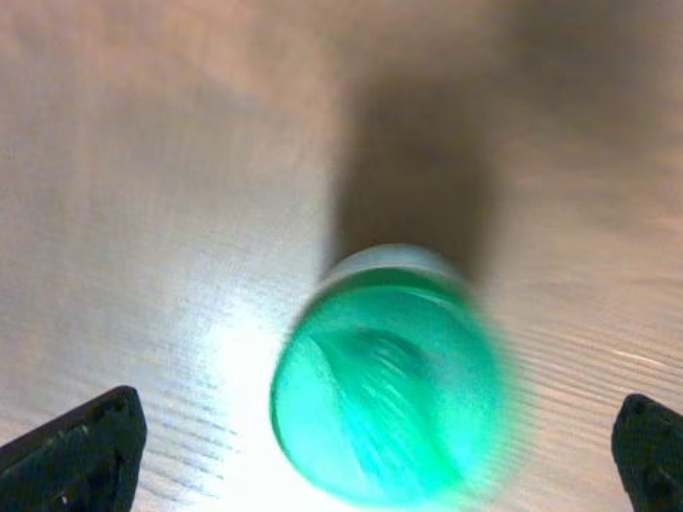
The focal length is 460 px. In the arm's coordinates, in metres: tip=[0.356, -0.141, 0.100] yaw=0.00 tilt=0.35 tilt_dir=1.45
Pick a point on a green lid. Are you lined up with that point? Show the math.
Green lid: pixel (390, 381)
Spot straight below the gripper: (377, 380)
Gap right in the picture ≈ 0.004 m
Gap up in the picture ≈ 0.000 m
Picture right, in the arm's axes = (cos(yaw), sin(yaw)) = (cos(0.00), sin(0.00)) = (1.000, 0.000)
Picture up, in the arm's axes = (-sin(yaw), cos(yaw)) = (0.000, 1.000)
Move = gap right * picture right + gap up * picture up = 0.004 * (1.000, 0.000) + 0.000 * (0.000, 1.000) = (0.004, 0.000) m
New position = tip + move = (0.356, -0.141) + (0.004, 0.000) = (0.360, -0.141) m
Length of the move = sqrt(0.004^2 + 0.000^2) = 0.004 m
Lined up (within 0.02 m)? 0.004 < 0.02, so yes
